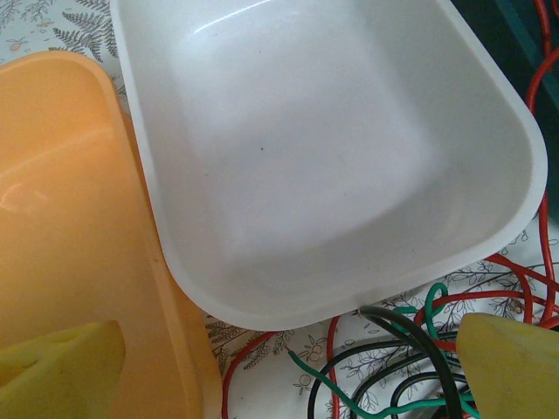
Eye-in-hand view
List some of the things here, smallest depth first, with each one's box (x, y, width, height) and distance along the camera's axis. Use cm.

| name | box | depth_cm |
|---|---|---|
| dark green plastic container | [452, 0, 107, 221] | 15.3 |
| green wire | [424, 283, 57, 136] | 15.5 |
| red cable | [414, 290, 145, 62] | 15.9 |
| red cable | [516, 272, 18, 53] | 16.2 |
| black cable | [390, 372, 77, 47] | 16.7 |
| red cable | [486, 254, 73, 38] | 17.5 |
| red cable | [327, 316, 13, 103] | 18.1 |
| red cable | [221, 332, 56, 87] | 18.6 |
| white plastic tub | [112, 0, 435, 330] | 21.5 |
| orange plastic tub | [0, 52, 221, 367] | 21.9 |

